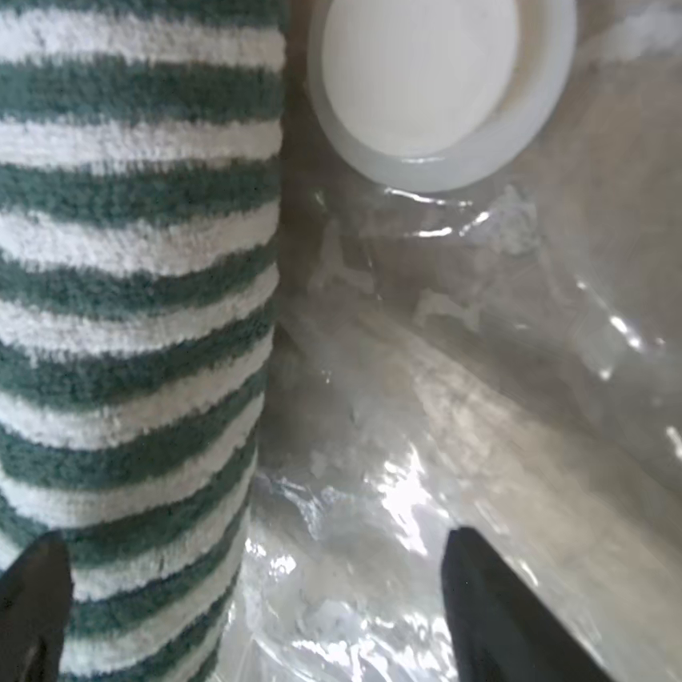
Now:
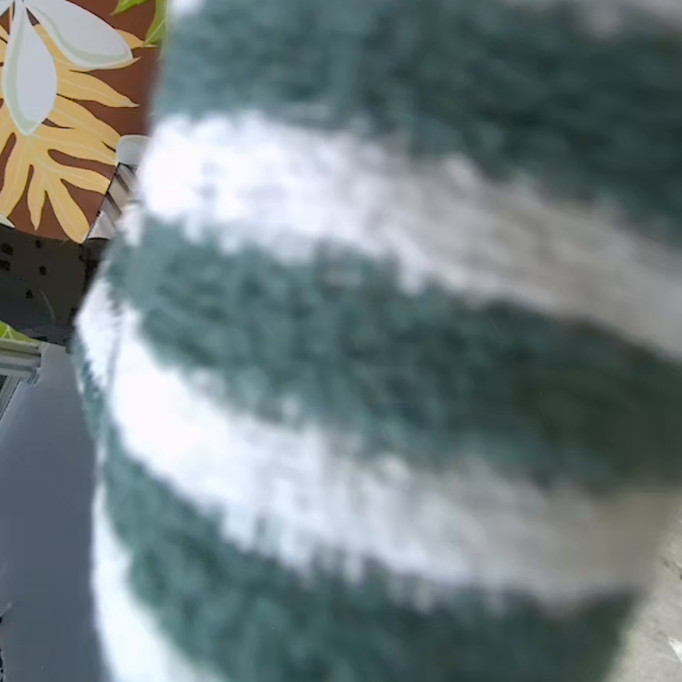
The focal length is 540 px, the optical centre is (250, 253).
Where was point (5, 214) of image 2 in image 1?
out of view
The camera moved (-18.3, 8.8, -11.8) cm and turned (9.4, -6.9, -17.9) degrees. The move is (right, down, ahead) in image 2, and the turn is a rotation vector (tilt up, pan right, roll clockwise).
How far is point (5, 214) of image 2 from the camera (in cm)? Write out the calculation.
Same point in image 1: out of view, so can't triangulate
Depth by eye ~ 68.9 cm
